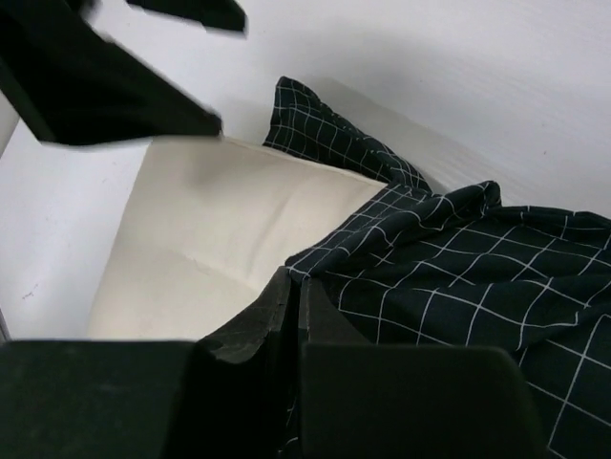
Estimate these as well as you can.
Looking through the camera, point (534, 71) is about 9.4 inches away.
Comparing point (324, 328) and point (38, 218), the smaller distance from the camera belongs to point (324, 328).
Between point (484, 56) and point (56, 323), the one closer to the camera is point (484, 56).
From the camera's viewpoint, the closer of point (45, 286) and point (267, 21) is point (267, 21).
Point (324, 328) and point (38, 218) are 23.4 inches apart.
